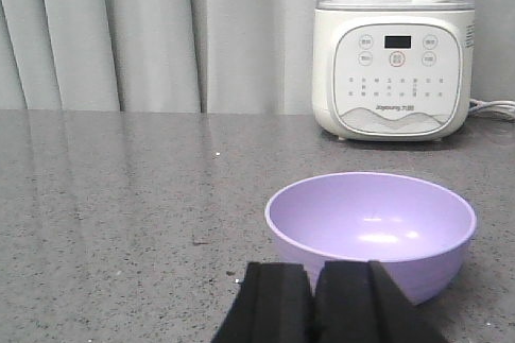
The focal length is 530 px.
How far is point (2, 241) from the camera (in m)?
0.435
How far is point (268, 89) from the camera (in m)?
0.833
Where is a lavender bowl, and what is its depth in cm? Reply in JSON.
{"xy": [406, 222], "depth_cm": 38.4}
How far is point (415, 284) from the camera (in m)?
0.291
